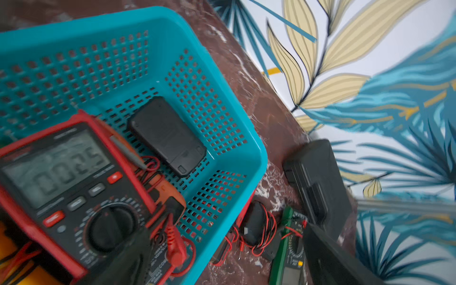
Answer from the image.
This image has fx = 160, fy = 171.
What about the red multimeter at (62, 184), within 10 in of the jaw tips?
yes
